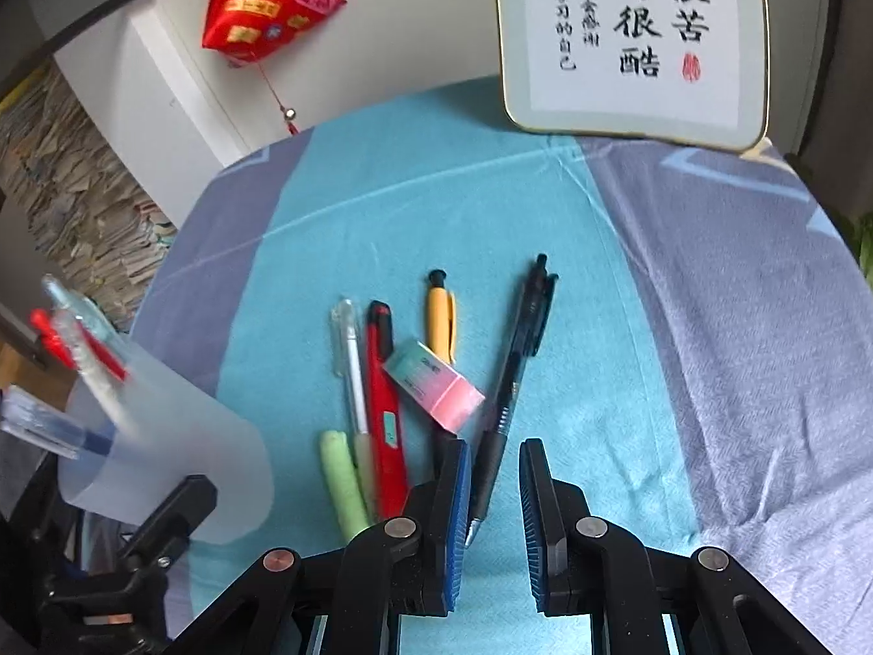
For a two-finger grasp, how wide is the pink-and-teal eraser? Give it in centimetres.
2.1

Between the yellow pen at 442,319 and the red pen at 385,396, how far is it? Give it in centimetres.
4.6

If you measured straight from the pink-and-teal eraser at 432,384 to the black pen at 517,358 with a ruler, what would you get? Give it in centimetres.
3.9

Could you estimate how far the green pen at 343,488 is from the camera? Give it in centimetres.
15.3

Who's farther from the camera here, the red pen at 385,396 or the cup?
red pen

